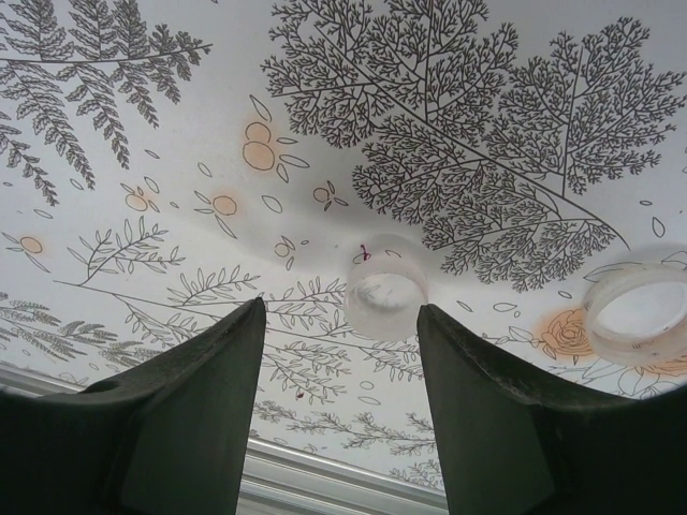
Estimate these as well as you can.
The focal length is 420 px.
[request] How far from the camera would you say point (569, 363) is, in inches?
[reply] 7.0 in
[request] What's the range from the camera to point (540, 57), in inches?
[reply] 4.6 in
[request] How far away does point (663, 21) sit from the point where this was shot, in inches?
[reply] 4.3 in
[request] Which object, point (14, 219) or point (590, 473), has more distance to the camera?
[reply] point (14, 219)
[request] Is point (214, 275) out past 5.1 in from the camera?
[reply] yep
[request] Could you estimate how far point (150, 315) is from the camera, in inches?
[reply] 7.4 in
